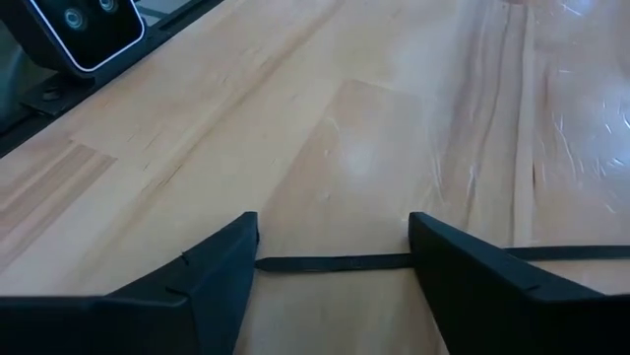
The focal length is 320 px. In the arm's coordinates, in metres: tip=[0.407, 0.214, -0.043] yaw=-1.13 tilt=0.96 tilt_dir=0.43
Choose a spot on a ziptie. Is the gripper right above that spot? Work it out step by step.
Ziptie: pixel (335, 263)
Spot straight below the gripper: (349, 230)
Gap right in the image ≈ -0.005 m
Gap up in the image ≈ -0.012 m
Image right, in the arm's axes = (cos(yaw), sin(yaw)) = (cos(-1.13), sin(-1.13)) = (0.427, -0.904)
Image up, in the arm's axes = (-sin(yaw), cos(yaw)) = (0.904, 0.427)
Move = gap right · image right + gap up · image up = -0.005 · (0.427, -0.904) + (-0.012) · (0.904, 0.427) = (-0.013, -0.001) m
Target = tip + move = (0.407, 0.214) + (-0.013, -0.001) = (0.394, 0.213) m
Length of the move = √((-0.013)² + (-0.001)²) = 0.013 m
Lined up (within 0.02 m)? 0.013 < 0.02, so yes
